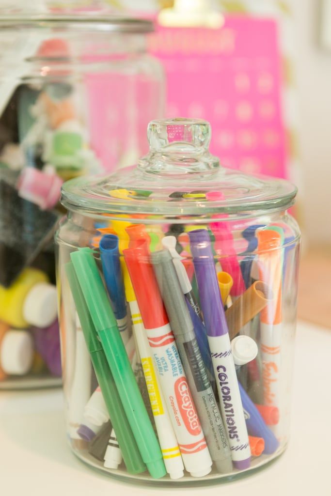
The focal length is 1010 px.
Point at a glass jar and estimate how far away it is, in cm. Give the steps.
Location: (177, 312)
Edges: (177, 480), (180, 118)
Span in the image = √((180 - 177)² + (480 - 118)²) = 362 px
Actual span ≈ 21.3 cm
Depth = focal length · actual span / span in the image = 1010 · 21.3 / 362 = 59.4 cm
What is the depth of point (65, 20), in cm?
70.1
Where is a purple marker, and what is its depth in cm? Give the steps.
Location: (220, 348)
Edges: (198, 229), (244, 469)
Span in the image = √((244 - 198)² + (469 - 229)²) = 244 px
Actual span ≈ 14.1 cm
Depth = focal length · actual span / span in the image = 1010 · 14.1 / 244 = 58.4 cm
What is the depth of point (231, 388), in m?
0.583
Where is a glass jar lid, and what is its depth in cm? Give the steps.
Location: (179, 181)
Edges: (63, 185), (290, 183)
Span in the image = √((290 - 63)² + (185 - 183)²) = 227 px
Actual span ≈ 13.7 cm
Depth = focal length · actual span / span in the image = 1010 · 13.7 / 227 = 61.0 cm
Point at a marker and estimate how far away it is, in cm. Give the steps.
Location: (167, 363)
Edges: (137, 241), (201, 475)
Span in the image = √((201 - 137)² + (475 - 241)²) = 243 px
Actual span ≈ 13.9 cm
Depth = focal length · actual span / span in the image = 1010 · 13.9 / 243 = 57.8 cm
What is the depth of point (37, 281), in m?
0.731
